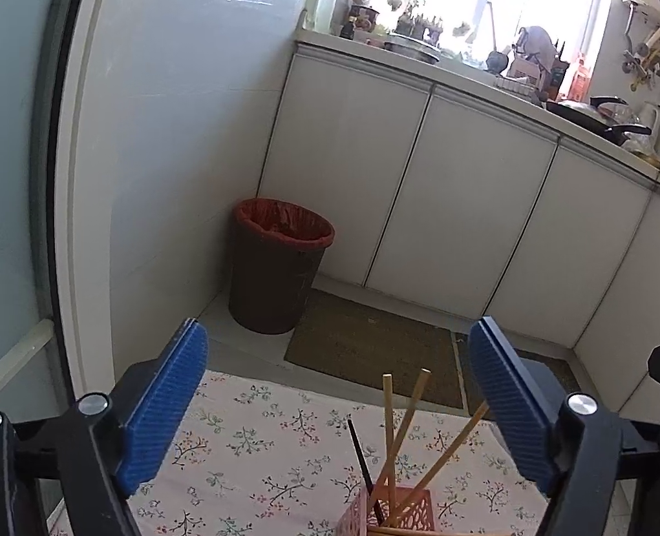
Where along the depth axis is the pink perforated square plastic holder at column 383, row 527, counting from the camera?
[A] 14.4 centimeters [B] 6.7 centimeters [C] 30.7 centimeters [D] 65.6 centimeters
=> C
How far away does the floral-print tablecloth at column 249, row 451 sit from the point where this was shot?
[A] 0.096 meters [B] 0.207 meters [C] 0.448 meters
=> C
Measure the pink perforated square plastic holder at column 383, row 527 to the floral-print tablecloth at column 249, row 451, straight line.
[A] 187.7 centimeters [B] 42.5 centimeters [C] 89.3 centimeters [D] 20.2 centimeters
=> D
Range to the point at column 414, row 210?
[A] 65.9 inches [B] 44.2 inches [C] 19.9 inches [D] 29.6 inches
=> B
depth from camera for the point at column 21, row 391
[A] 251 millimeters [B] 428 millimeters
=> A
